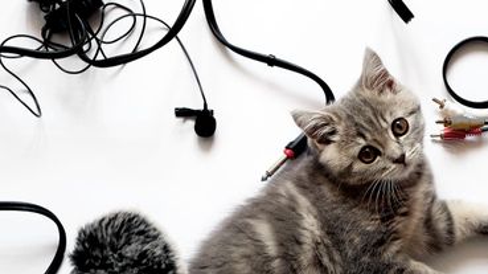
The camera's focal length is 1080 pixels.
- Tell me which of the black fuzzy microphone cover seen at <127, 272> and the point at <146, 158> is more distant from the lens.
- the point at <146, 158>
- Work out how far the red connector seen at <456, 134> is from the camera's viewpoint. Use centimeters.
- approx. 92.6 cm
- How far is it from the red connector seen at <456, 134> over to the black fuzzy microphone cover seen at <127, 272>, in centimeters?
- approx. 31.9 cm
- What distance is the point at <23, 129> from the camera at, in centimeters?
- approx. 93.7 cm
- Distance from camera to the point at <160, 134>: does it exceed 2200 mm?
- no
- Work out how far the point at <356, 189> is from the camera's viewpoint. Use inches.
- approx. 35.6 in
